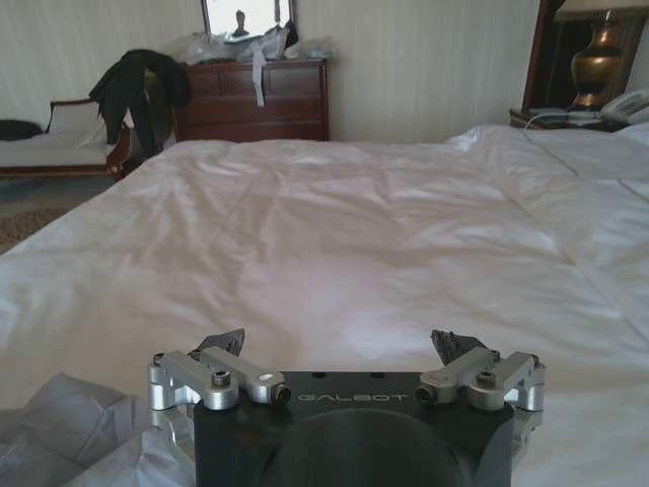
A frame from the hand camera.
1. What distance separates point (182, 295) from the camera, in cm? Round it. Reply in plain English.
The camera sees point (182, 295) at a depth of 58 centimetres.
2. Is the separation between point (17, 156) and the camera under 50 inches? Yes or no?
no
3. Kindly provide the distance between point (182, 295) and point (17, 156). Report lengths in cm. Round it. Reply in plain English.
Measured point to point, point (182, 295) and point (17, 156) are 311 centimetres apart.
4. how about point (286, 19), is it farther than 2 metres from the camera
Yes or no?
yes
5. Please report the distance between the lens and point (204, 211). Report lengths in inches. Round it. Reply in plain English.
Relative to the camera, point (204, 211) sits at a depth of 35 inches.
